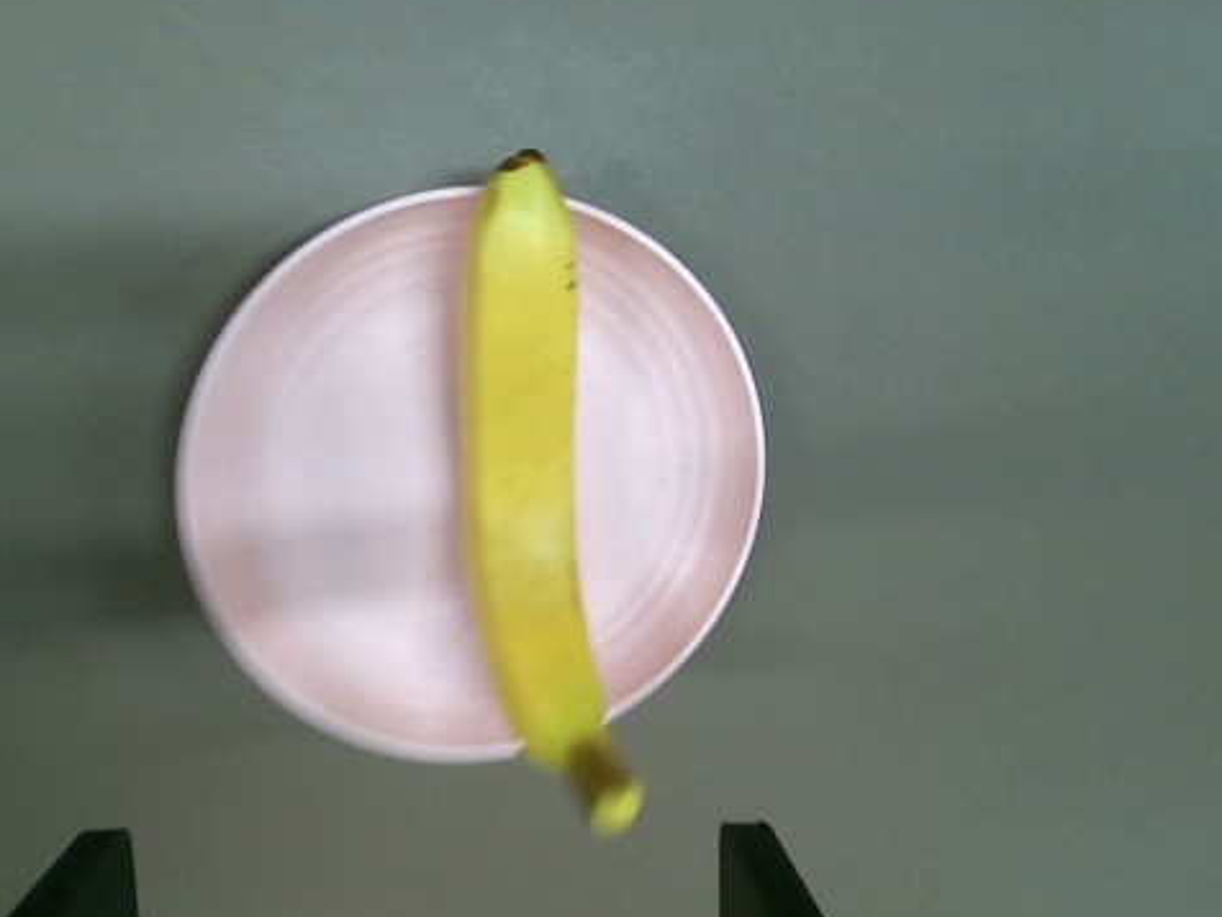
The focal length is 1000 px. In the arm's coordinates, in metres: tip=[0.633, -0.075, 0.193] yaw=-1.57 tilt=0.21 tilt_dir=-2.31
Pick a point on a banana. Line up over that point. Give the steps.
Banana: pixel (519, 381)
Going straight down, the gripper lands at: (373, 521)
Gap right in the picture ~ 0.049 m
Gap up in the picture ~ 0.048 m
Picture right, in the arm's axes = (cos(yaw), sin(yaw)) = (cos(-1.57), sin(-1.57)) = (0.001, -1.000)
Picture up, in the arm's axes = (-sin(yaw), cos(yaw)) = (1.000, 0.001)
Move = gap right * picture right + gap up * picture up = 0.049 * (0.001, -1.000) + 0.048 * (1.000, 0.001) = (0.048, -0.049) m
Target = tip + move = (0.633, -0.075) + (0.048, -0.049) = (0.681, -0.124) m
Length of the move = sqrt(0.048**2 + (-0.049)**2) = 0.069 m
Lined up before the move (within 0.02 m)? 0.069 >= 0.02, so no
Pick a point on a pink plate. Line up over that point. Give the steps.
Pink plate: pixel (319, 471)
Going straight down, the gripper lands at: (373, 521)
Gap right in the picture ~ -0.017 m
Gap up in the picture ~ 0.018 m
Picture right, in the arm's axes = (cos(yaw), sin(yaw)) = (cos(-1.57), sin(-1.57)) = (0.001, -1.000)
Picture up, in the arm's axes = (-sin(yaw), cos(yaw)) = (1.000, 0.001)
Move = gap right * picture right + gap up * picture up = -0.017 * (0.001, -1.000) + 0.018 * (1.000, 0.001) = (0.018, 0.017) m
Target = tip + move = (0.633, -0.075) + (0.018, 0.017) = (0.651, -0.058) m
Length of the move = sqrt(0.018**2 + 0.017**2) = 0.025 m
Lined up before the move (within 0.02 m)? 0.025 >= 0.02, so no
